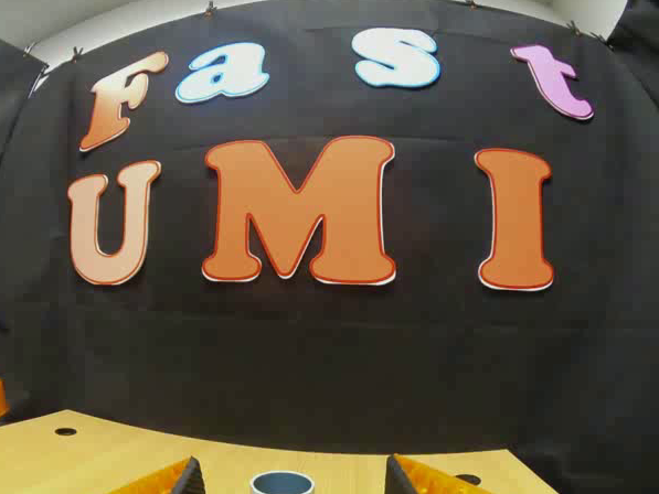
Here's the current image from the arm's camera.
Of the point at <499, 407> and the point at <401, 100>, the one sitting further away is the point at <401, 100>.
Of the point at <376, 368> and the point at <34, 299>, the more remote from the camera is the point at <34, 299>.
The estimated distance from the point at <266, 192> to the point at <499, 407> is 668 mm.
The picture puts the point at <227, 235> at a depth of 677 mm.
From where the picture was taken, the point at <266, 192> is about 678 mm away.
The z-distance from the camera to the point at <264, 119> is 714 mm.
